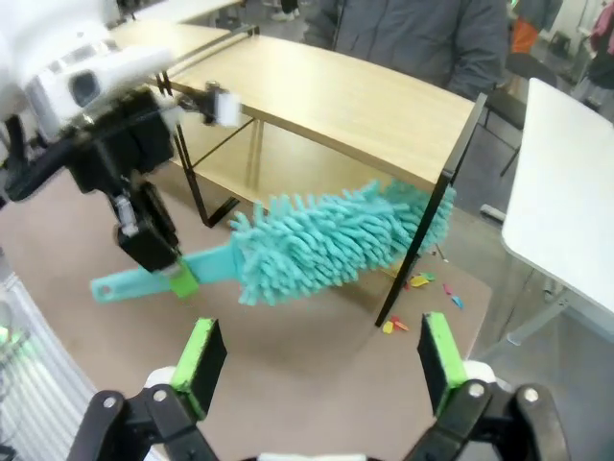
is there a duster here Yes
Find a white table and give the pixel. <566, 212>
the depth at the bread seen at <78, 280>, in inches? Not visible
